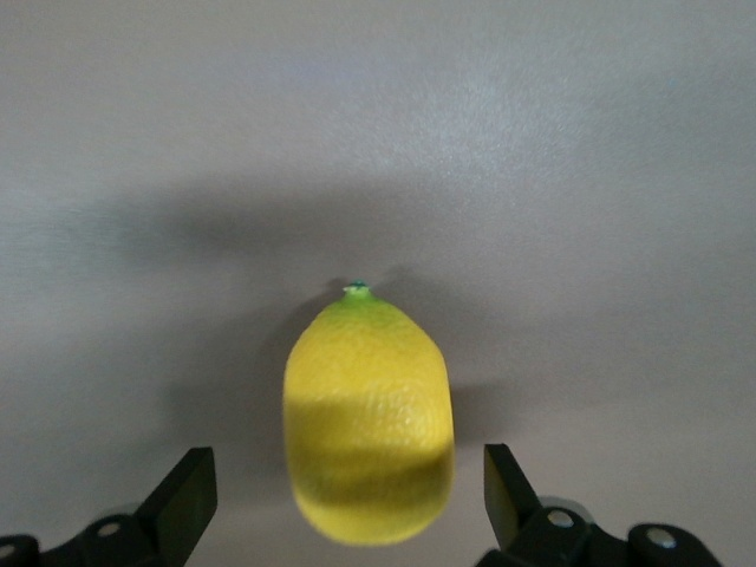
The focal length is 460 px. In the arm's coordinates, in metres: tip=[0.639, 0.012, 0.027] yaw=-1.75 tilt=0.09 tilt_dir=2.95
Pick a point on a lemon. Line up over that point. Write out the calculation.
Lemon: at (370, 421)
Spot straight below the gripper: (350, 451)
Error right in the picture ≈ 0.008 m
Error up in the picture ≈ 0.025 m
Picture right, in the arm's axes = (cos(yaw), sin(yaw)) = (cos(-1.75), sin(-1.75)) = (-0.178, -0.984)
Picture up, in the arm's axes = (-sin(yaw), cos(yaw)) = (0.984, -0.178)
Move = error right * picture right + error up * picture up = 0.008 * (-0.178, -0.984) + 0.025 * (0.984, -0.178) = (0.023, -0.012) m
Goal = tip + move = (0.639, 0.012) + (0.023, -0.012) = (0.662, 0.000) m
Distance to move = sqrt(0.023^2 + (-0.012)^2) = 0.026 m
Lined up to begin with (within 0.02 m)? 0.026 >= 0.02, so no
